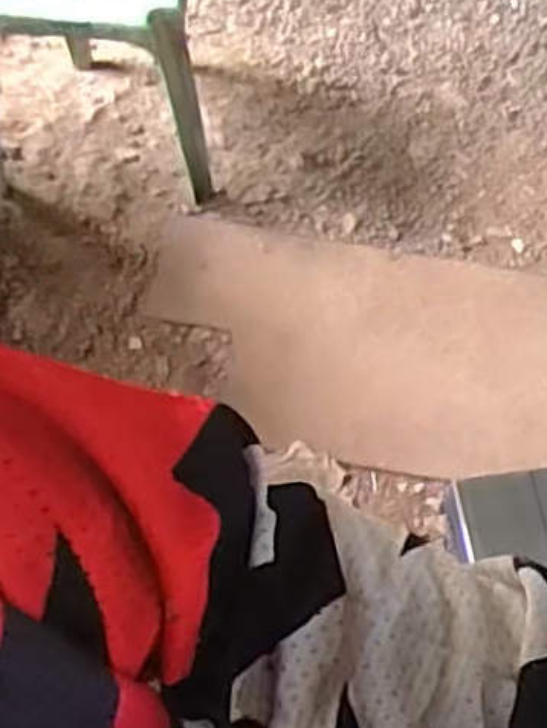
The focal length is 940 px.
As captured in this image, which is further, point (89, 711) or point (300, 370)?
point (300, 370)

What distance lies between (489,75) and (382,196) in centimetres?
43.6

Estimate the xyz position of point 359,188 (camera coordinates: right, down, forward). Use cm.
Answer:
(18.4, -37.0, 193.4)

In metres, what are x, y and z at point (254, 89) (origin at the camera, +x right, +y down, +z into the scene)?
(-0.037, -0.614, 2.074)

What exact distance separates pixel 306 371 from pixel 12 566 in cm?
146.1

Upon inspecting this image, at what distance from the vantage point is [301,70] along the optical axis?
2.092 metres

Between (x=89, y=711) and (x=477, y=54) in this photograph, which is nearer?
(x=89, y=711)

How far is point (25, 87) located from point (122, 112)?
22.2cm

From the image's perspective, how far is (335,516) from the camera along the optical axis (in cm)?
36.1

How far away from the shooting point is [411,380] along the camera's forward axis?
1.682 meters

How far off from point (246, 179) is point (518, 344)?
653 millimetres

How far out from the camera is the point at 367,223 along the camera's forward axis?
188.3 cm

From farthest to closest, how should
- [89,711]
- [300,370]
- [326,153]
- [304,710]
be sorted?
[326,153] > [300,370] > [304,710] > [89,711]

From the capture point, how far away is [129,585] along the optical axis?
0.315m

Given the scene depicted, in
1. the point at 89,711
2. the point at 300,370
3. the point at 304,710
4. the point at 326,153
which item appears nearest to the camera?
the point at 89,711

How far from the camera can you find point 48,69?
2.100m

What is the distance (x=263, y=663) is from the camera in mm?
344

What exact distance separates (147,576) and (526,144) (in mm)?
1865

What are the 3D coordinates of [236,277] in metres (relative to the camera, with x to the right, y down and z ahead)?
(-0.066, -0.170, 1.812)

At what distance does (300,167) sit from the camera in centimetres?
195.5

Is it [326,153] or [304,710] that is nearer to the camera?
[304,710]

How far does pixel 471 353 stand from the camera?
169.3 cm
